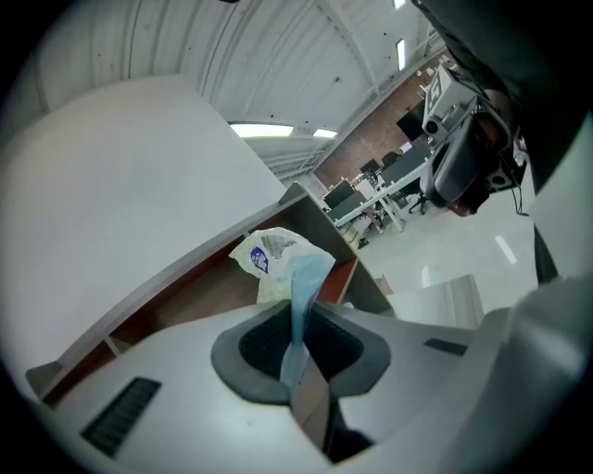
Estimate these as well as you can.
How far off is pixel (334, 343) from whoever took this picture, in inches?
I'd estimate 2.8in.
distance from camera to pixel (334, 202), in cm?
It's about 258.6cm away.
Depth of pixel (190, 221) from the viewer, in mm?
Roughly 324mm.
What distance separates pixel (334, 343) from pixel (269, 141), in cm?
They're about 312.7cm apart.
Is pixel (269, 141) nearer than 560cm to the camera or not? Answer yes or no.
yes
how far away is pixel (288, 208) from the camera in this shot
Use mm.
Approximately 406mm.
